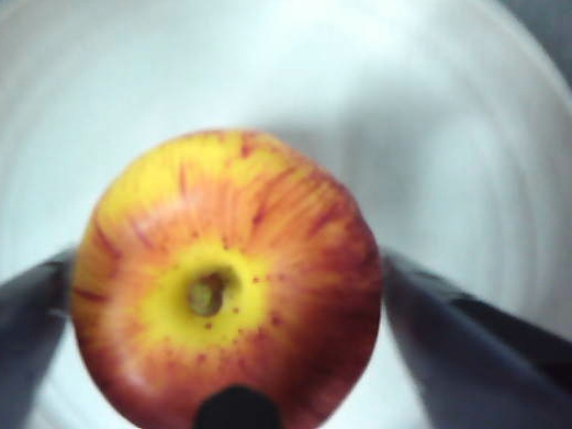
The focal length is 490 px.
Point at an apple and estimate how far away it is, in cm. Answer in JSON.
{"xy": [226, 336], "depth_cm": 9.6}
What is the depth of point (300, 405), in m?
0.10
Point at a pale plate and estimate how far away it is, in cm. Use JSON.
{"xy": [418, 100], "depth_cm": 16.0}
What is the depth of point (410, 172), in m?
0.16
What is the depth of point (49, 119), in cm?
17.3
